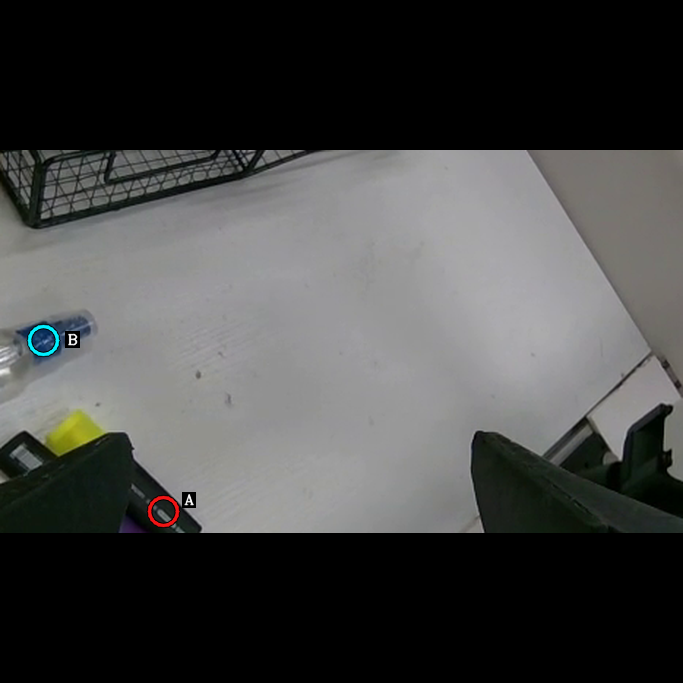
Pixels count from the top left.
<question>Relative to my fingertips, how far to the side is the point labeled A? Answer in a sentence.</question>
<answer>Centering the tool tip on the point labeled A calls for a sideways translation of 8.7 cm to the left.</answer>
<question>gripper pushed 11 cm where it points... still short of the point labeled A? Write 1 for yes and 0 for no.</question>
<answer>0</answer>
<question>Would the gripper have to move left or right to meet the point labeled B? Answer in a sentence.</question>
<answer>To grasp the point labeled B, the jaws have to slide left.</answer>
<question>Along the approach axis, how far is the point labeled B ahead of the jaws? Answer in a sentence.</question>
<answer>The along-axis distance from the fingertips to the point labeled B works out to 14.3 cm.</answer>
